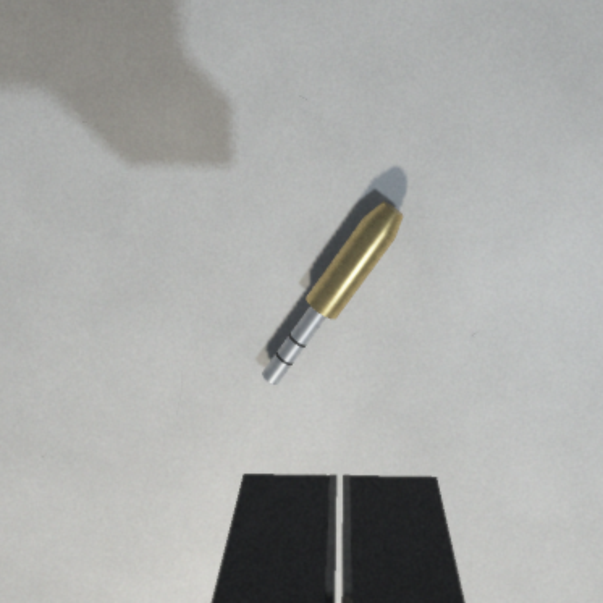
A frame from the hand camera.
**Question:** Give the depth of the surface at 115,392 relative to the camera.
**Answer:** 248 mm

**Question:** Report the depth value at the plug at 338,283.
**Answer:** 219 mm

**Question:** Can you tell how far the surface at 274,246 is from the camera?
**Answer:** 228 mm

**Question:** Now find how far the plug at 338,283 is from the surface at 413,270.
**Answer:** 26 mm

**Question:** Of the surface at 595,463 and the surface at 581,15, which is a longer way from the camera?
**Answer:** the surface at 595,463

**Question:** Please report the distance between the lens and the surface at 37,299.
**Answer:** 238 mm

